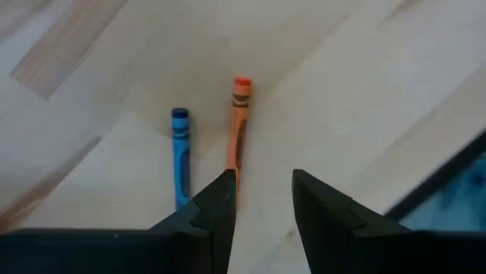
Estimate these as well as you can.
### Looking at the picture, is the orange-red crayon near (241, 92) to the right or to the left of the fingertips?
left

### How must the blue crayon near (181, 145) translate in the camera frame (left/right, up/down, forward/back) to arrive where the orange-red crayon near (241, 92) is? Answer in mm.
right: 31 mm, then up: 26 mm, then back: 5 mm

